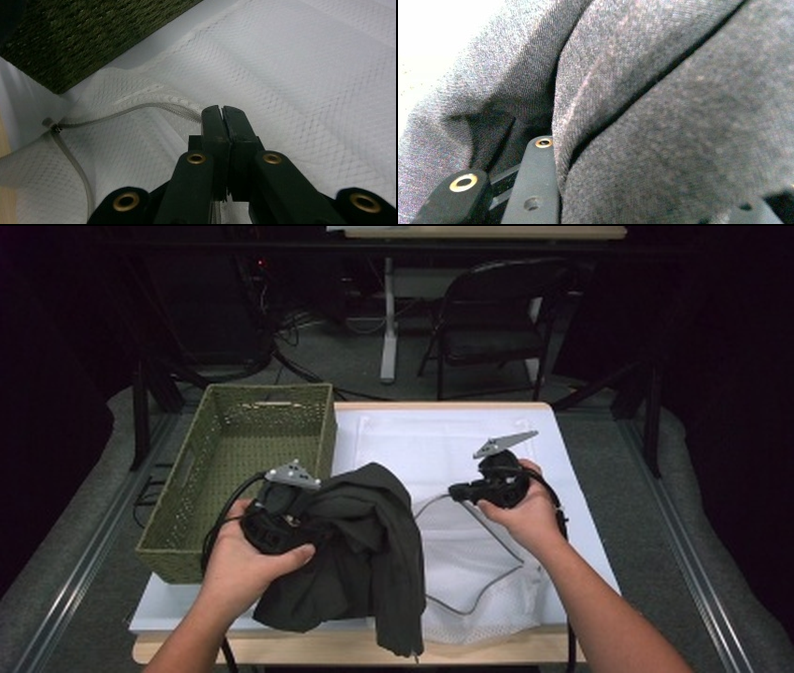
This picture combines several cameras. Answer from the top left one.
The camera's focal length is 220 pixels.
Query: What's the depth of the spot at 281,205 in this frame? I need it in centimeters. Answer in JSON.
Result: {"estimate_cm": 5.4}
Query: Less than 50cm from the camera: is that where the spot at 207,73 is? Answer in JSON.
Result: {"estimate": true}
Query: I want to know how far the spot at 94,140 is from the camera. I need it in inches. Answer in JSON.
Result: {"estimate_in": 9.7}
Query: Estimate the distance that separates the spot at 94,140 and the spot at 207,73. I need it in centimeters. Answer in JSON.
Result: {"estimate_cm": 15.1}
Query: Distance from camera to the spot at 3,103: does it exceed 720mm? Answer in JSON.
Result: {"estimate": false}
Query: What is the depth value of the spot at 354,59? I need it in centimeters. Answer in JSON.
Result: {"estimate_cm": 24.1}
